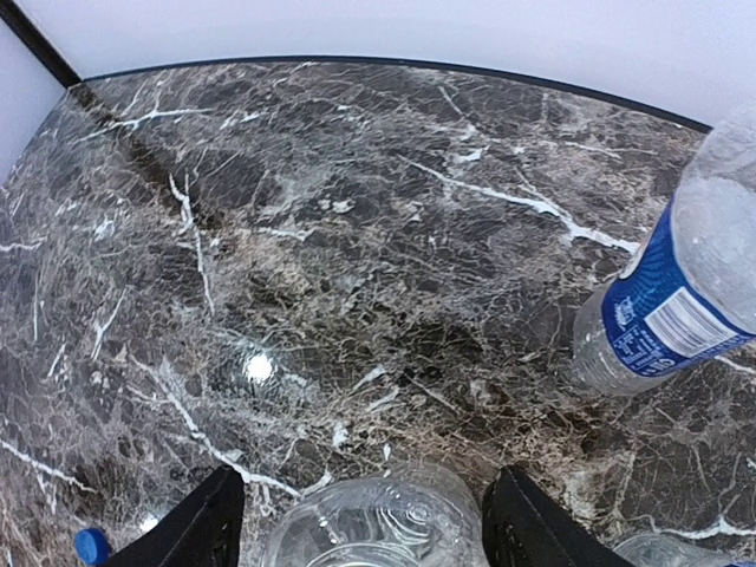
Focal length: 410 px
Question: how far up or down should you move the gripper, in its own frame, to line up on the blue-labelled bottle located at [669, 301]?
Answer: 3.5 centimeters up.

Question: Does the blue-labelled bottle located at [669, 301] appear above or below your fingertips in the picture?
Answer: Above.

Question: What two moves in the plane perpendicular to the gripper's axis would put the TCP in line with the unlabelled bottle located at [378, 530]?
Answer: 0.6 centimeters right; 13.4 centimeters down.

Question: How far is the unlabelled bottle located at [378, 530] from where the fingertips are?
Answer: 14.9 centimeters.

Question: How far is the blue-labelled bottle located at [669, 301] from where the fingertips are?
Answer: 11.2 centimeters.

